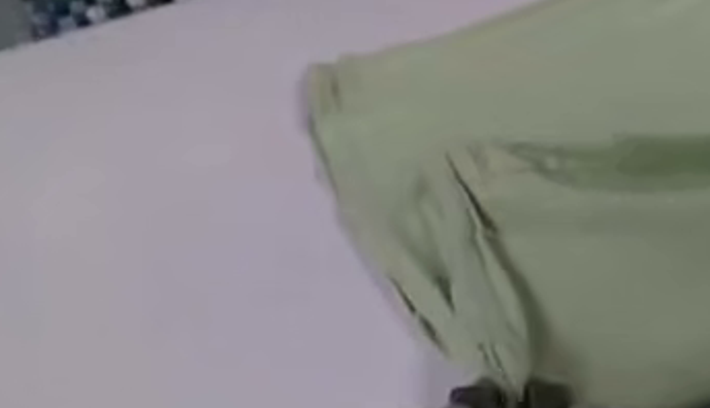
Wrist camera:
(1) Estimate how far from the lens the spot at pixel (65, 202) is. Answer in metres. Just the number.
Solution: 0.423
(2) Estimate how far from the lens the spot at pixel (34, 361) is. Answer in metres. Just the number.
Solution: 0.326
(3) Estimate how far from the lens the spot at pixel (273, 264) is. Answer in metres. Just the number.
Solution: 0.331
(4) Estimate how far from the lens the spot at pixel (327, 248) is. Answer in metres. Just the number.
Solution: 0.329
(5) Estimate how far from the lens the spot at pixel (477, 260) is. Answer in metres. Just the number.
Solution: 0.272
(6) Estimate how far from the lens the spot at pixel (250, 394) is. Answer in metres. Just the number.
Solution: 0.276
